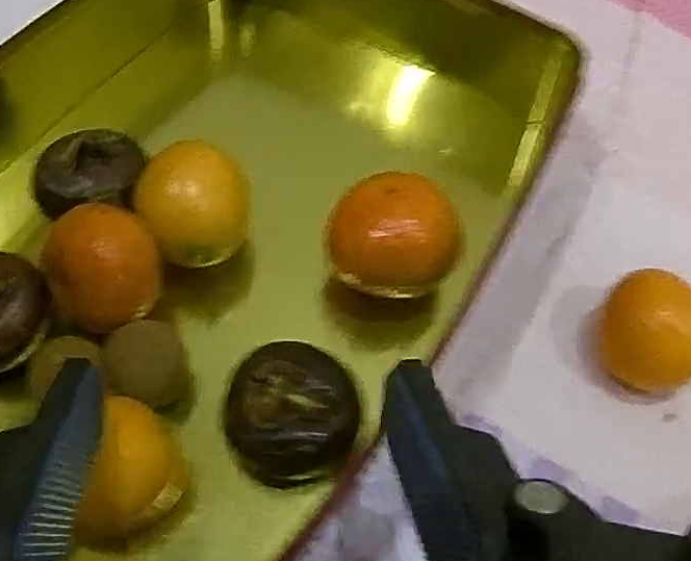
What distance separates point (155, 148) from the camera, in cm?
22.8

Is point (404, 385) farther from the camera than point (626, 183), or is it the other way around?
point (626, 183)

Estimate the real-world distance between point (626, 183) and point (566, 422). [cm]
10.2

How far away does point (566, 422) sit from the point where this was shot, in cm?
18.4

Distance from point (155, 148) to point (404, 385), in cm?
15.8

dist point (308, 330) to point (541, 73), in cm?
12.6

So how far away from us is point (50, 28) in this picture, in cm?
20.0

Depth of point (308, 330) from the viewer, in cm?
19.5

